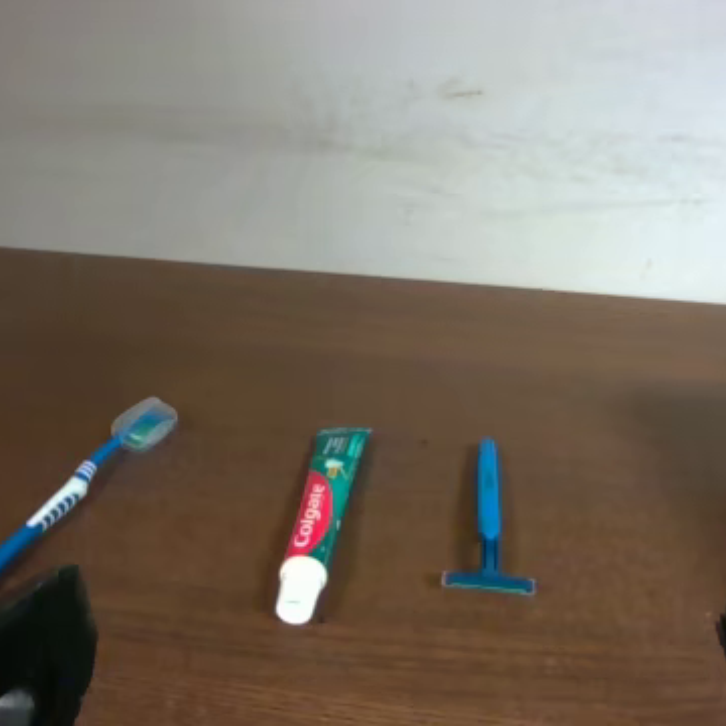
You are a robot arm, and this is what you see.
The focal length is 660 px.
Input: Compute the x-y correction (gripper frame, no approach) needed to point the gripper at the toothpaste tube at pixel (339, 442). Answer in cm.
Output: 4.4 cm to the left, then 13.6 cm down
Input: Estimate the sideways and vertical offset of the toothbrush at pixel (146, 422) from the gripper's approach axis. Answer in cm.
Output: 16.1 cm to the left, then 13.1 cm down
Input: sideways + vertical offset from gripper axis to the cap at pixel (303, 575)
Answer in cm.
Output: 4.9 cm to the left, then 13.7 cm down
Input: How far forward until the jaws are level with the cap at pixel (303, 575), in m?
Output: 0.145 m
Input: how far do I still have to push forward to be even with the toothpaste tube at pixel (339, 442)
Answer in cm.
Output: 25.1 cm
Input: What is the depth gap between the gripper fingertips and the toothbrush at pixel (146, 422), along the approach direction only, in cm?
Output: 26.5 cm
